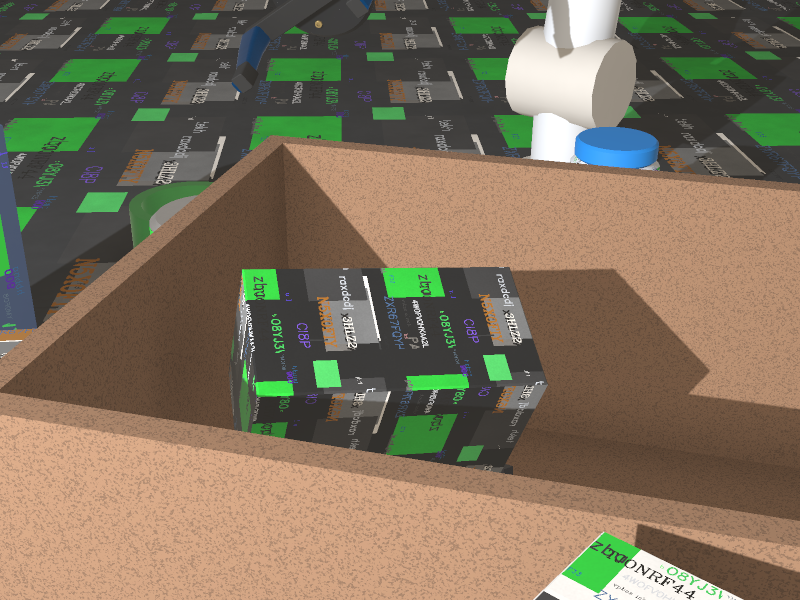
**Say the depth of point 362,104. In centimeters, please. Answer in JSON.**
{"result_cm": 125.7}

**Looking at this photo, what's the depth of the box located at 387,361, in centimeters? Answer in JSON.**
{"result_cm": 42.9}

**Please determine how far apart the box located at 387,361 and point 452,137 are. In centimeters, please. Answer in JSON.**
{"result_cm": 74.7}

**More than 60 centimetres between the camera and point 67,203? Answer in JSON.**
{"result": true}

**Camera-to-point 519,153 range, in centimeters? Answer in JSON.**
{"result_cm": 109.8}

